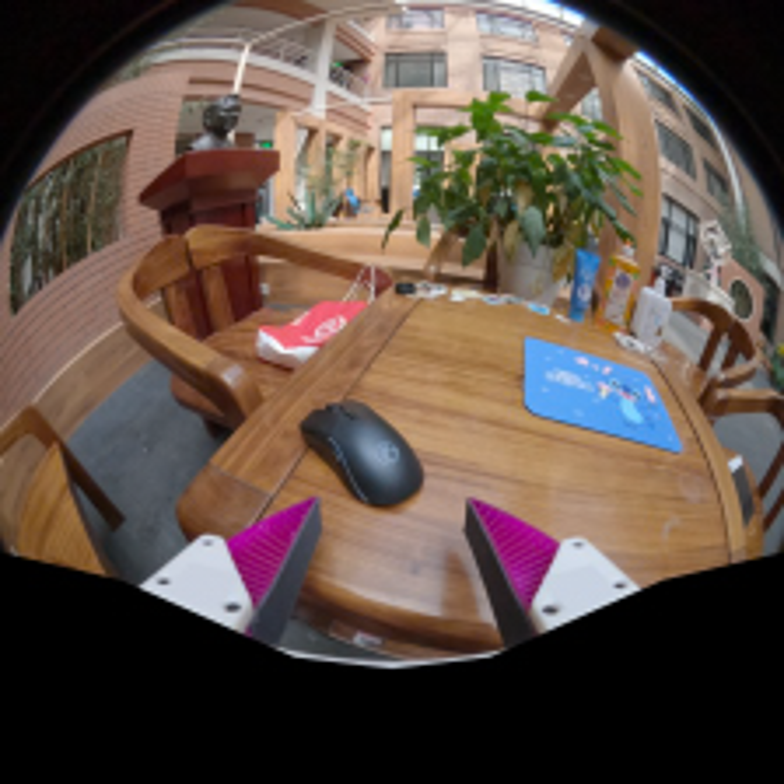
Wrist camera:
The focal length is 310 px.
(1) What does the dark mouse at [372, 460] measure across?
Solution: 0.057 meters
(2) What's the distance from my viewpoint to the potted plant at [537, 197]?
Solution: 0.845 meters
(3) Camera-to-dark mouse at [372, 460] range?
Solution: 0.232 meters
